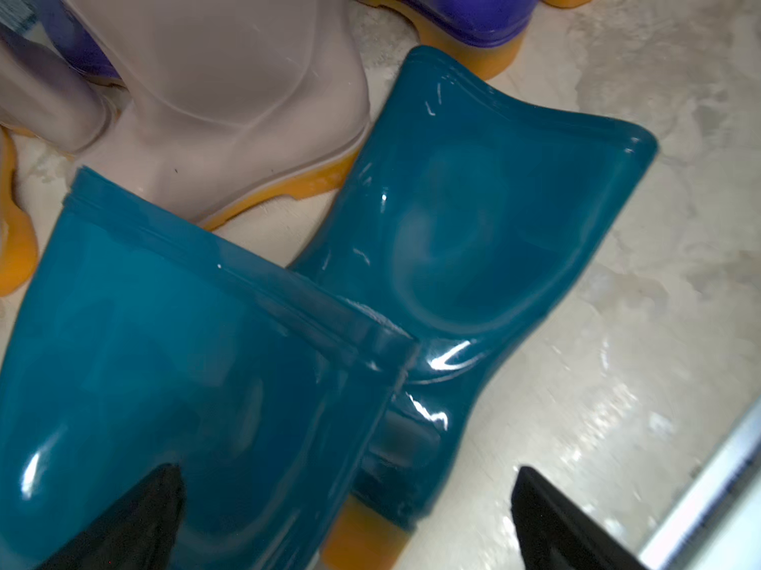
> If air were blown at the paper-stuffed beige boot at (241,124) from the outside inward toward the photo's middle, which way would the paper-stuffed beige boot at (241,124) be pushed, right or left?
(A) left (B) right
B
> If a laser dot intended for the paper-stuffed beige boot at (241,124) fell on the orange-yellow sole at (487,61), would the dot be off to the right or left of where it should be?
(A) left (B) right
B
